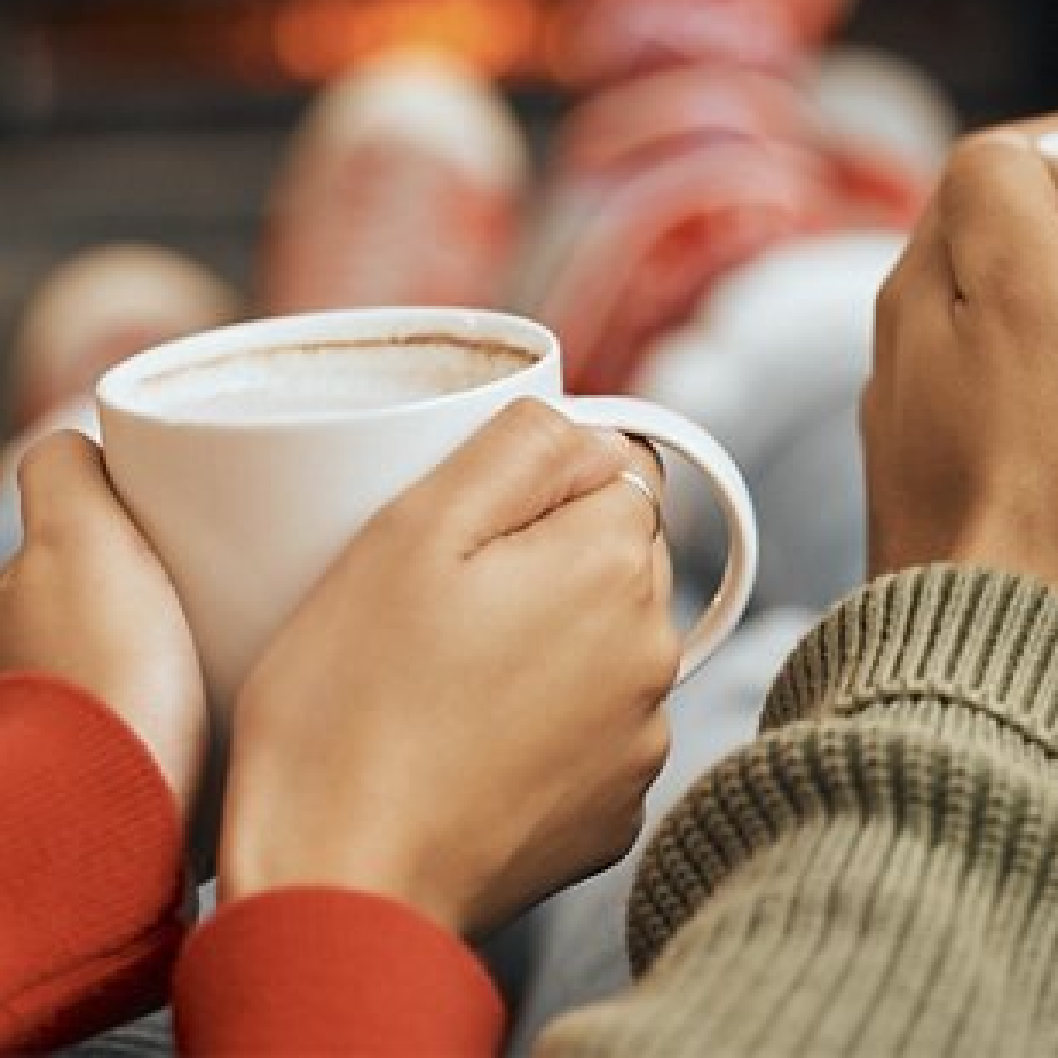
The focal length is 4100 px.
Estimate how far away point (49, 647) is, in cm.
76.3
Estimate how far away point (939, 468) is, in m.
0.838
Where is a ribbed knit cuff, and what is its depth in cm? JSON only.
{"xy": [1008, 681], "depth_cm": 73.5}
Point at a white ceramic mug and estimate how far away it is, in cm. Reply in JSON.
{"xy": [345, 451], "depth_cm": 74.3}
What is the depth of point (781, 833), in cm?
70.5
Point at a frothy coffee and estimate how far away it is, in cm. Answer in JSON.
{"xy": [331, 376], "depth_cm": 79.7}
